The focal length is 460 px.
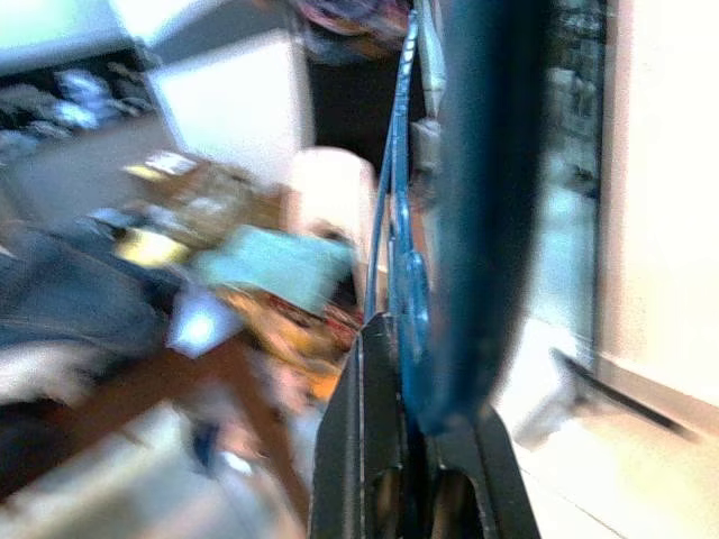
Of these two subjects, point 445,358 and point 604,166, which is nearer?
point 445,358

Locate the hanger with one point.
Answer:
(397, 224)

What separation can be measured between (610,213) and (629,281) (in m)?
0.150

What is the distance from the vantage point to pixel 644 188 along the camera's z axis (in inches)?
33.69

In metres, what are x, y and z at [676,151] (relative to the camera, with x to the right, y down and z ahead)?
(0.564, -0.201, 0.802)

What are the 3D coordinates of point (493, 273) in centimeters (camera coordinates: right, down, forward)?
(1.8, 0.1, 6.0)

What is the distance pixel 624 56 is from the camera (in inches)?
31.66

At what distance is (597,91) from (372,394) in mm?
984

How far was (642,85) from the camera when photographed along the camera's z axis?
0.802 metres

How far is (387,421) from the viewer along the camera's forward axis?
0.234 feet

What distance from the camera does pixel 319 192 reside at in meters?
0.933

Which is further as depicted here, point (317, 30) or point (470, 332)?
point (317, 30)

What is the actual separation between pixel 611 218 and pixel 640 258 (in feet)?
0.323

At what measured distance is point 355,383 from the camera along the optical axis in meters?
0.077

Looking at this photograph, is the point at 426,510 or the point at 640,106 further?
the point at 640,106

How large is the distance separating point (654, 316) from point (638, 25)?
0.557 metres

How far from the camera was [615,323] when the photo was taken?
1.008 m

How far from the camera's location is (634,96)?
814 mm
